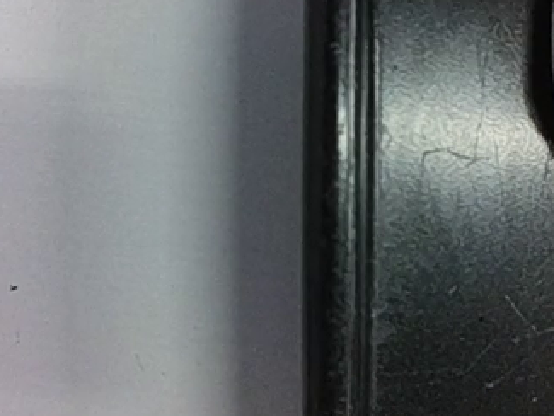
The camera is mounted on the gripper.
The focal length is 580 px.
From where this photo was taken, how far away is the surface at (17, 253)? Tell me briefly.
Its depth is about 3.9 inches.

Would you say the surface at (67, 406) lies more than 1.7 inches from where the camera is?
yes

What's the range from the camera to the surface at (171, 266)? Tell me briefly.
It's about 4.0 inches away.

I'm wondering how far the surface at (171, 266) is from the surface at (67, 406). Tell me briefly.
Just about 1.4 inches.

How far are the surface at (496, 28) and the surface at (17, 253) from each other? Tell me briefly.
The distance is about 3.8 inches.

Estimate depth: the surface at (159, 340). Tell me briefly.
4.0 inches or so.

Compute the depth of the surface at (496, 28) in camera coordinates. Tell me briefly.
Its depth is about 3.9 inches.

